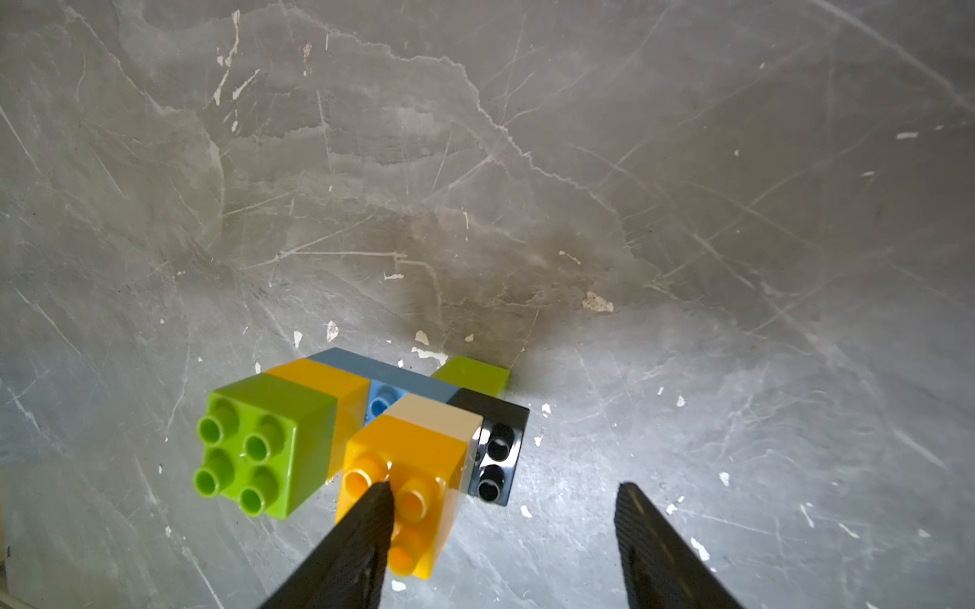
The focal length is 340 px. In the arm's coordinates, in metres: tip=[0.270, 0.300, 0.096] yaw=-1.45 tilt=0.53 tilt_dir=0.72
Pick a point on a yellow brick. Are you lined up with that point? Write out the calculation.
Yellow brick: at (418, 453)
Going straight down, the gripper lands at: (556, 403)
Gap right in the image ≈ -0.024 m
Gap up in the image ≈ 0.011 m, ignoring height (the point only appears below the landing spot because of the viewpoint)
Image right, in the arm's axes = (cos(yaw), sin(yaw)) = (cos(-1.45), sin(-1.45)) = (0.121, -0.993)
Image up, in the arm's axes = (-sin(yaw), cos(yaw)) = (0.993, 0.121)
Move = gap right × image right + gap up × image up = -0.024 × (0.121, -0.993) + 0.011 × (0.993, 0.121) = (0.008, 0.025) m
Target = tip + move = (0.270, 0.300) + (0.008, 0.025) = (0.278, 0.325) m
Distance to move = √(0.008² + 0.025²) = 0.026 m
Lined up (within 0.02 m)? 0.026 ≥ 0.02, so no
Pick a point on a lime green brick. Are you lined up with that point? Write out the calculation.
Lime green brick: at (253, 447)
Going straight down, the gripper lands at: (556, 403)
Gap right in the image ≈ -0.076 m
Gap up in the image ≈ 0.009 m, ignoring height (the point only appears below the landing spot because of the viewpoint)
Image right, in the arm's axes = (cos(yaw), sin(yaw)) = (cos(-1.45), sin(-1.45)) = (0.121, -0.993)
Image up, in the arm's axes = (-sin(yaw), cos(yaw)) = (0.993, 0.121)
Move = gap right × image right + gap up × image up = -0.076 × (0.121, -0.993) + 0.009 × (0.993, 0.121) = (0.000, 0.077) m
Target = tip + move = (0.270, 0.300) + (0.000, 0.077) = (0.270, 0.377) m
Distance to move = √(0.000² + 0.077²) = 0.077 m
Lined up (within 0.02 m)? 0.077 ≥ 0.02, so no
